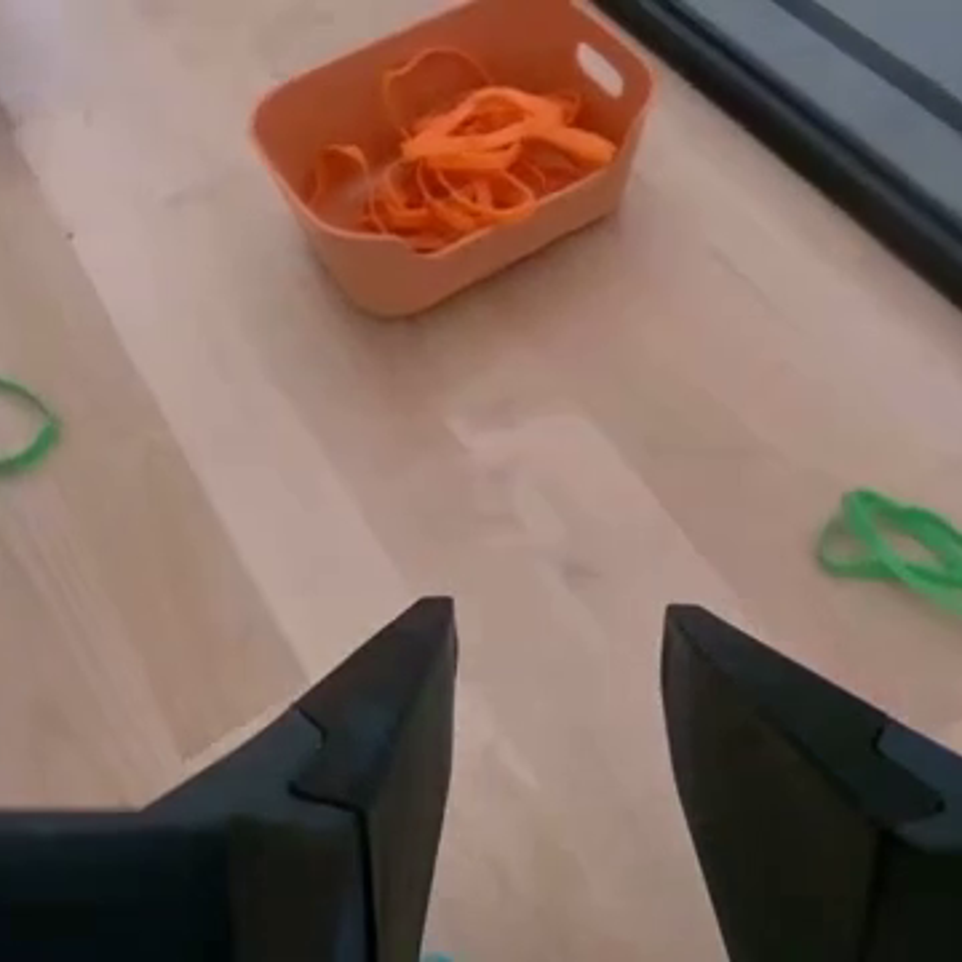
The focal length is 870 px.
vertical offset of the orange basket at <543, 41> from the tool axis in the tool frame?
Shift 10.6cm up.

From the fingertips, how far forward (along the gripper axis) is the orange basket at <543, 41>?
33.5cm from the fingertips.

